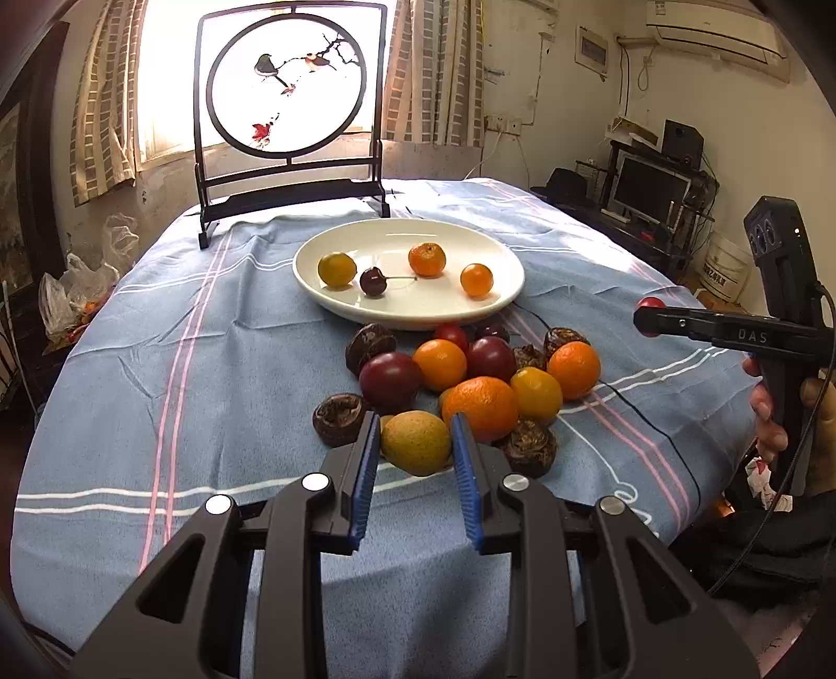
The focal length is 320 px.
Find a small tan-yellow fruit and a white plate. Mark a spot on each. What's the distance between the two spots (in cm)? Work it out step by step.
Small tan-yellow fruit: at (416, 437), depth ≈ 11.0 cm
White plate: at (425, 303), depth ≈ 32.3 cm
Offset in the image plane ≈ 7.4 cm
Depth offset = 32.3 - 11.0 = 21.3 cm
Straight-line distance = √(offset in the image plane² + depth offset²) = √(7.4² + 21.3²) = 22.5 cm
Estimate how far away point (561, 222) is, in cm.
60.9
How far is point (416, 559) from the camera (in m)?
0.124
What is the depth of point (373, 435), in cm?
10.2
